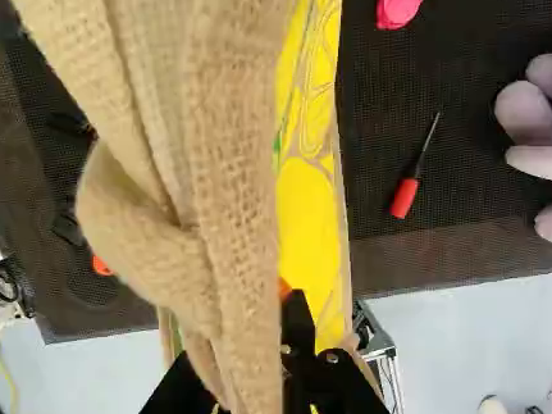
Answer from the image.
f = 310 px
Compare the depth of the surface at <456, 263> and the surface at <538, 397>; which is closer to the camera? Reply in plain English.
the surface at <456, 263>
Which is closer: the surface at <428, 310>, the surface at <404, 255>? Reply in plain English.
The surface at <404, 255>, by the look of it.
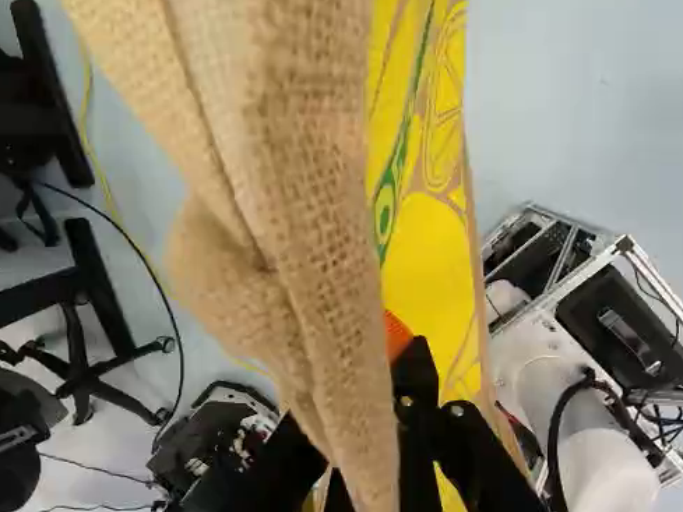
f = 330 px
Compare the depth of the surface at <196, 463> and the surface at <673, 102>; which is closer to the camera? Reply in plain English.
the surface at <673, 102>
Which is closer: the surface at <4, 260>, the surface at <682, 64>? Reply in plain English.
The surface at <682, 64>, by the look of it.
